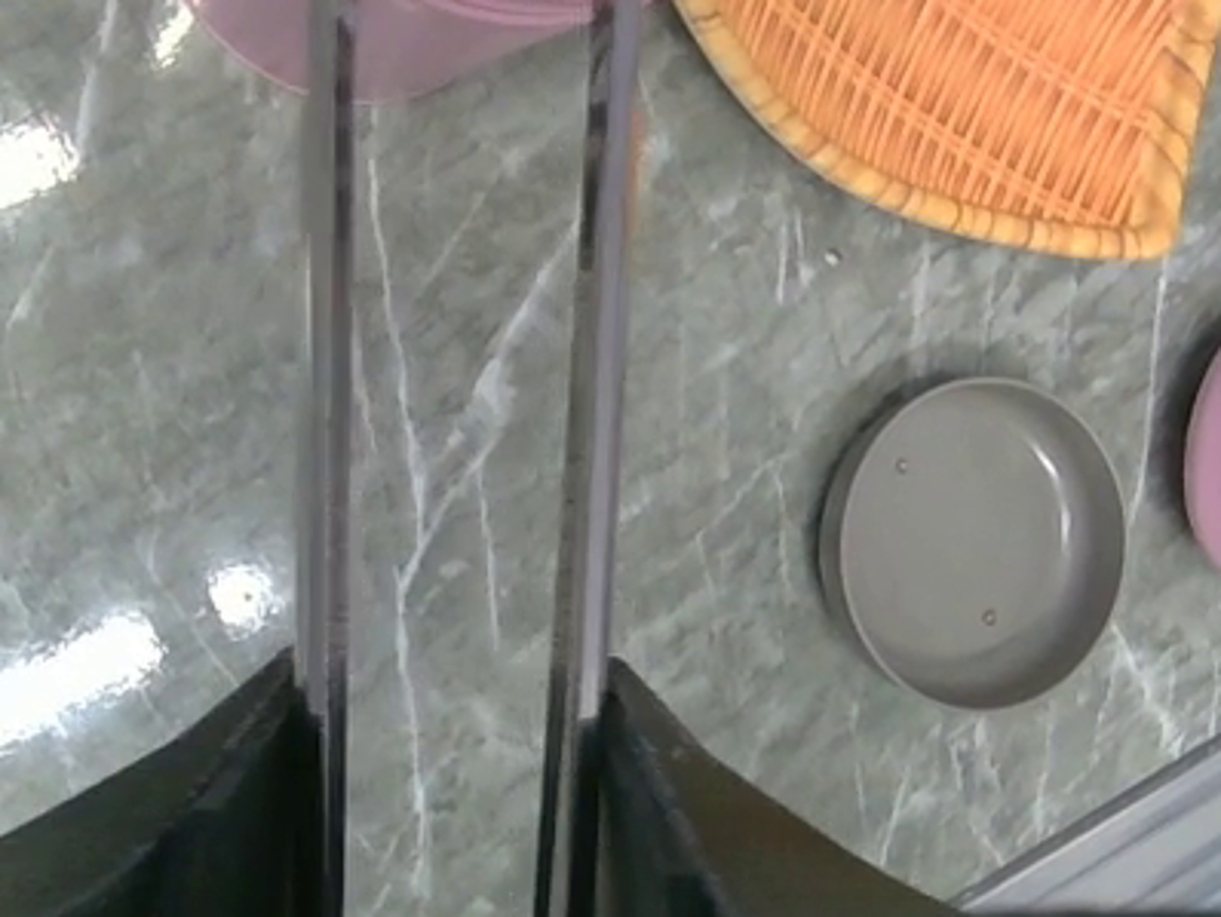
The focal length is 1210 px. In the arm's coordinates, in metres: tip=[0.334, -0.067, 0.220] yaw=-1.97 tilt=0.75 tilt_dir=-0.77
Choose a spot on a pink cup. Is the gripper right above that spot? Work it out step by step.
Pink cup: at (265, 7)
Spot straight below the gripper: (257, 461)
Error right in the image: about -0.001 m
Error up in the image: about 0.111 m
Image right, in the arm's axes = (cos(yaw), sin(yaw)) = (cos(-1.97), sin(-1.97)) = (-0.389, -0.921)
Image up, in the arm's axes = (-sin(yaw), cos(yaw)) = (0.921, -0.389)
Move = error right * image right + error up * image up = -0.001 * (-0.389, -0.921) + 0.111 * (0.921, -0.389) = (0.103, -0.042) m
New position = tip + move = (0.334, -0.067) + (0.103, -0.042) = (0.437, -0.109) m
Distance to move = sqrt(0.103^2 + (-0.042)^2) = 0.111 m
Lined up (within 0.02 m)? 0.111 >= 0.02, so no
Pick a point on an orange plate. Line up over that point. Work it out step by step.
Orange plate: at (1035, 38)
Spot straight below the gripper: (257, 461)
Error right in the image: about 0.245 m
Error up in the image: about 0.130 m
Image right, in the arm's axes = (cos(yaw), sin(yaw)) = (cos(-1.97), sin(-1.97)) = (-0.389, -0.921)
Image up, in the arm's axes = (-sin(yaw), cos(yaw)) = (0.921, -0.389)
Move = error right * image right + error up * image up = 0.245 * (-0.389, -0.921) + 0.130 * (0.921, -0.389) = (0.024, -0.276) m
New position = tip + move = (0.334, -0.067) + (0.024, -0.276) = (0.358, -0.343) m
Distance to move = sqrt(0.024^2 + (-0.276)^2) = 0.277 m
Already lined up (within 0.02 m)? 0.277 >= 0.02, so no
